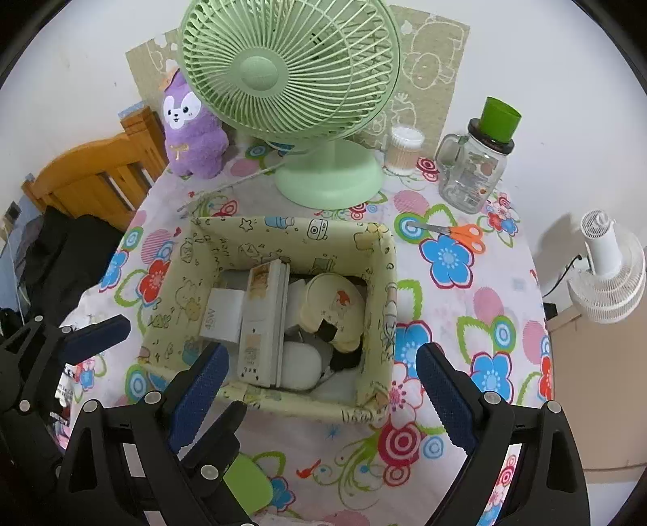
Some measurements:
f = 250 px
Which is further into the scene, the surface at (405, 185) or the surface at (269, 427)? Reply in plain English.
Of the two, the surface at (405, 185) and the surface at (269, 427), the farther is the surface at (405, 185).
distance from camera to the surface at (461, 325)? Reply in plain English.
Seen from the camera, the surface at (461, 325) lies at a depth of 26.2cm.
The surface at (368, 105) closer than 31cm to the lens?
yes
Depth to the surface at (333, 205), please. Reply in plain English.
The scene depth at the surface at (333, 205) is 34.3cm.
